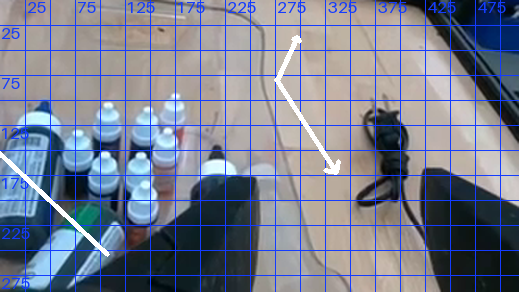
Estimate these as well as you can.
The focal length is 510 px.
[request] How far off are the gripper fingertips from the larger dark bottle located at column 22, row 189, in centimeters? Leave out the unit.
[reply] 23.5
